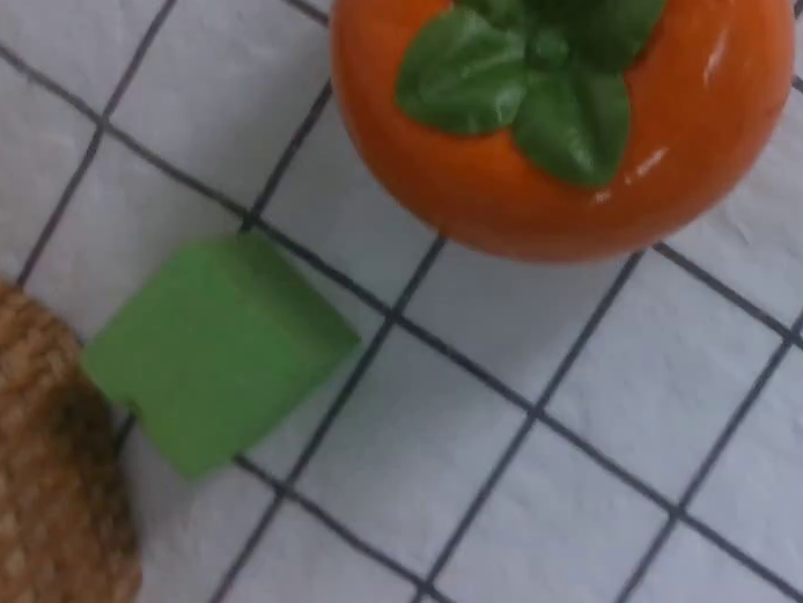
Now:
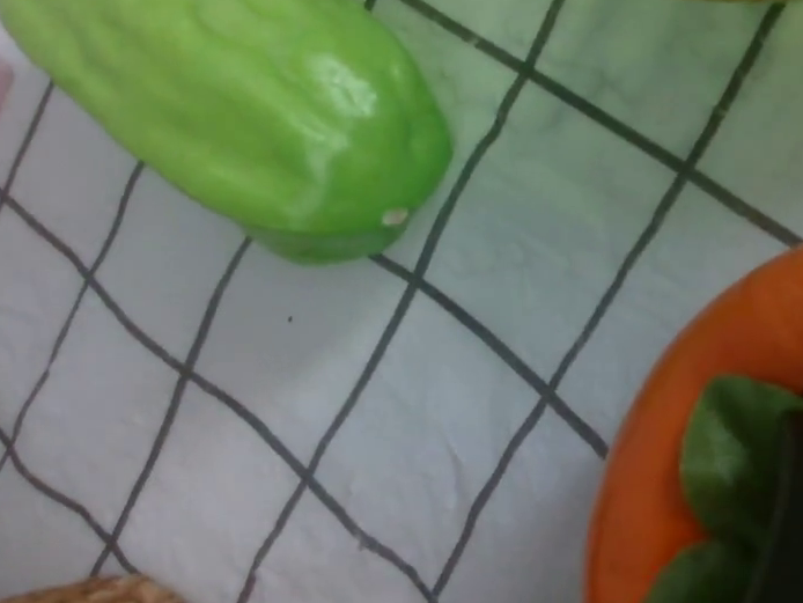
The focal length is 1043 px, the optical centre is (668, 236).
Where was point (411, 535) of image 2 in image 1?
[78, 67]
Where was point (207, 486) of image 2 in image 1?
out of view
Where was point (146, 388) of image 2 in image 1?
out of view
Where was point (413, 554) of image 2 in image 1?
[80, 85]
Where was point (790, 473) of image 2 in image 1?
on the gripper
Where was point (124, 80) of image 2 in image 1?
out of view
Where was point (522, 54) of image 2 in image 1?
out of view
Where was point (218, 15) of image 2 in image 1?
out of view
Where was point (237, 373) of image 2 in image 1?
out of view
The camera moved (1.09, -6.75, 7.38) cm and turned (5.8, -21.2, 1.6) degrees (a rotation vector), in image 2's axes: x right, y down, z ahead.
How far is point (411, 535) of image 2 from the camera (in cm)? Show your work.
Same point in image 1: (78, 67)
Lens distortion: small
Without the rotation = (78, 67) rotated by (-5.8, 21.2, -1.6) degrees = (517, 198)
Parallax in y = 198 - 535 = -337 px
Pixels from centre = 198 - 236 = -38 px
Depth = (focal length * move down - pixels from centre * move ahead) / parallax = (1043 * (-6.75) - (-38) * 7.38) / (-337) = (-7040.25 - (-280.44)) / (-337) = -6759.81 / (-337) = 20.1 cm
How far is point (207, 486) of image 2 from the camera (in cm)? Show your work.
Same point in image 1: out of view, so can't triangulate
Depth ≈ 22.6 cm
